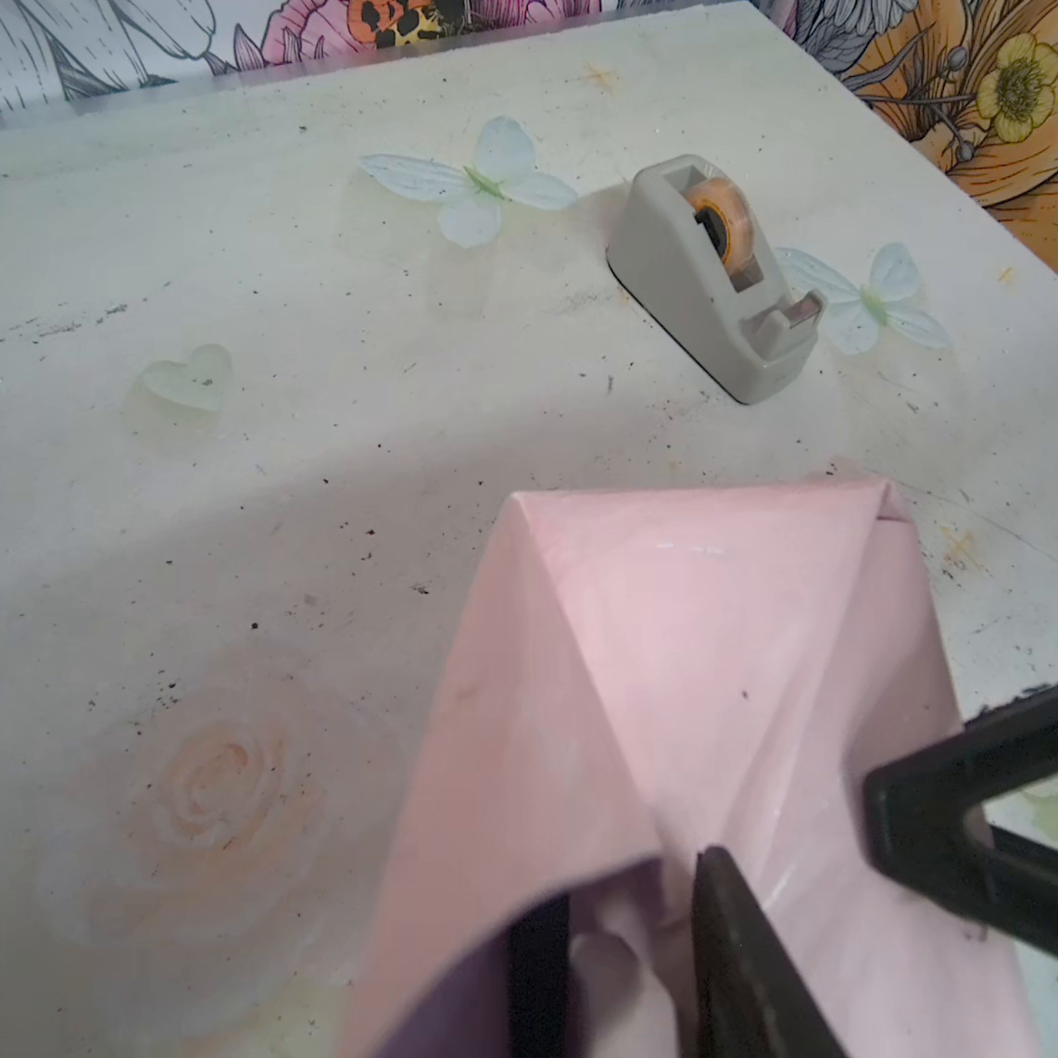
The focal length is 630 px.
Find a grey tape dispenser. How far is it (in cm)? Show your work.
Location: (690, 257)
Endpoints: (633, 182), (796, 375)
Apparent size = sqrt((796 - 633)^2 + (375 - 182)^2) = 253 px
Physical size: about 12.2 cm
Depth = focal length * physical size / apparent size = 630 * 12.2 / 253 = 30.4 cm
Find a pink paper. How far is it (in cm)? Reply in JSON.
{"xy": [677, 747], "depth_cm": 10.4}
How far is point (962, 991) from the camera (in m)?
0.104
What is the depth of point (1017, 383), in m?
0.382
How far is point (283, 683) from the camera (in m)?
0.219
